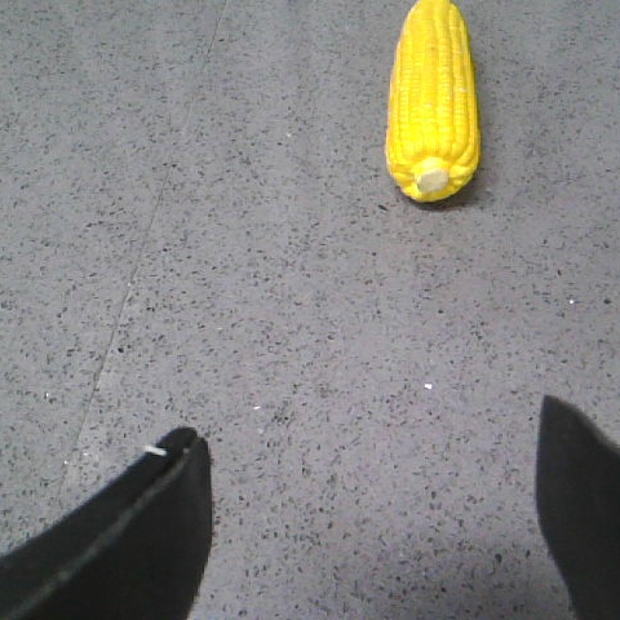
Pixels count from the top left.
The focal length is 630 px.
For the fingertips to meet the corn, what sideways, vertical and forward/back shift is required?
(A) right 30 mm / up 31 mm / forward 226 mm (B) left 30 mm / down 31 mm / forward 226 mm (C) right 30 mm / down 31 mm / forward 226 mm (D) left 30 mm / up 31 mm / forward 226 mm
A
